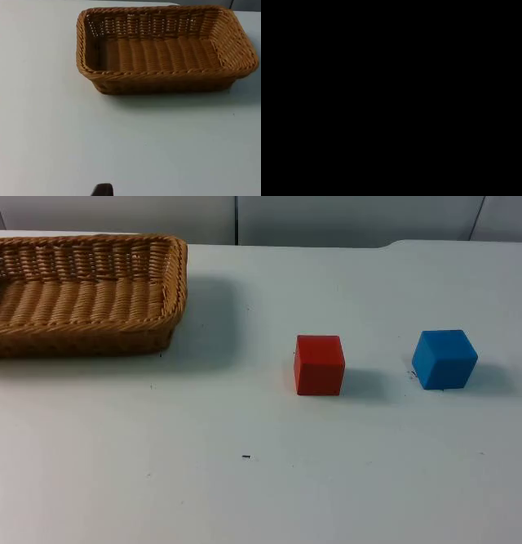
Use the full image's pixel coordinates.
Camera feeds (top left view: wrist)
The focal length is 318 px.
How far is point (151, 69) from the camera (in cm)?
60.0
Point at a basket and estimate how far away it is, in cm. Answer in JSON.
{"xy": [165, 48], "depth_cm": 64.4}
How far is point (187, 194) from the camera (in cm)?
44.0
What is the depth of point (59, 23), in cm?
69.0
